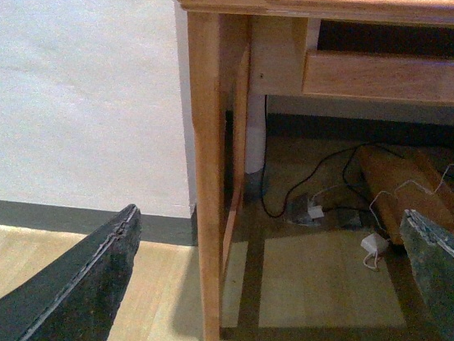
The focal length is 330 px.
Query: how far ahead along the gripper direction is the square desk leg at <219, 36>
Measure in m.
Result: The fingertips would come level with the square desk leg at <219, 36> after a forward move of 0.302 m.
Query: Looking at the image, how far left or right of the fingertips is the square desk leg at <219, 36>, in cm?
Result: I need to move sideways to line up with the square desk leg at <219, 36>, and the move is 3.3 cm to the left.
